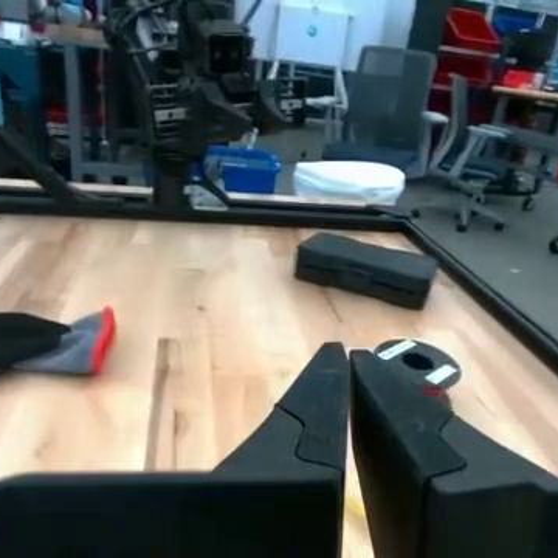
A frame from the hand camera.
farthest of the small black round spool and the black case seen at 386,273: the black case
the black case seen at 386,273 estimated length: 154 mm
estimated 3D distance, the small black round spool seen at 417,358 to the black case seen at 386,273: 167 mm
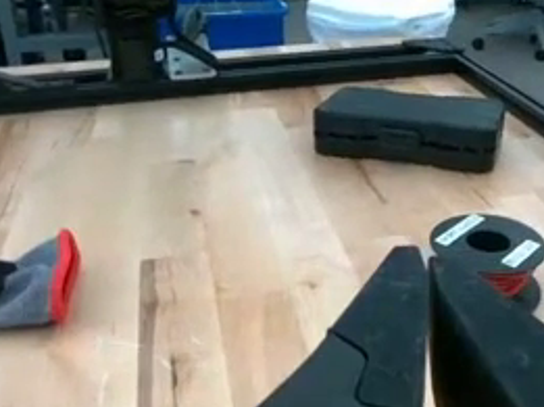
farthest of the black case seen at 436,130 and the black round spool: the black case
estimated 3D distance, the black round spool seen at 492,243 to the black case seen at 436,130: 173 mm
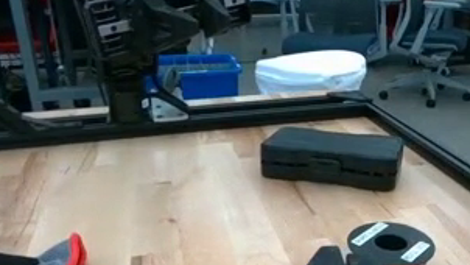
farthest of the black round spool and the black case seen at 352,159: the black case
estimated 3D distance, the black round spool seen at 397,245 to the black case seen at 352,159: 176 mm
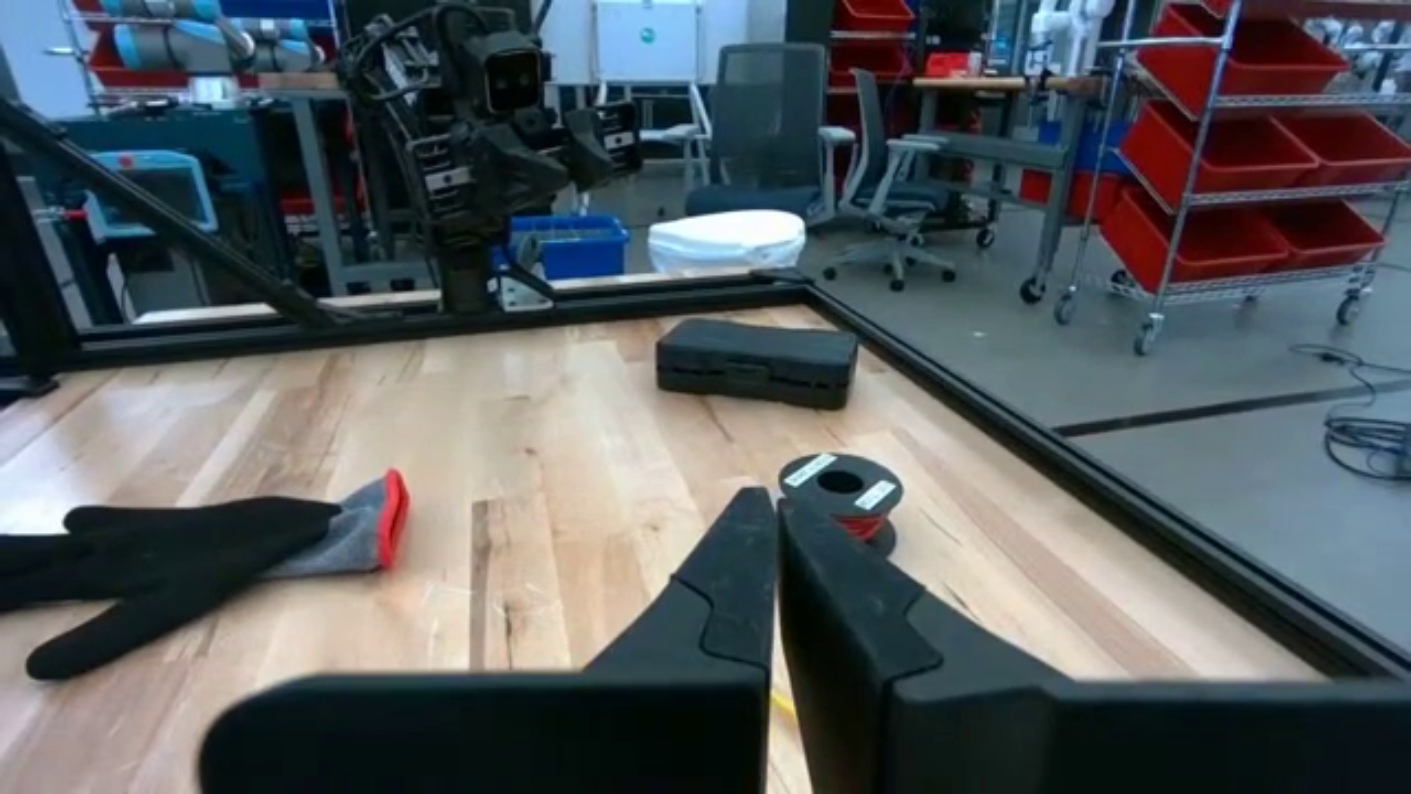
farthest of the black round spool and the black case seen at 733,360: the black case
estimated 3D distance, the black round spool seen at 849,486 to the black case seen at 733,360: 196 mm
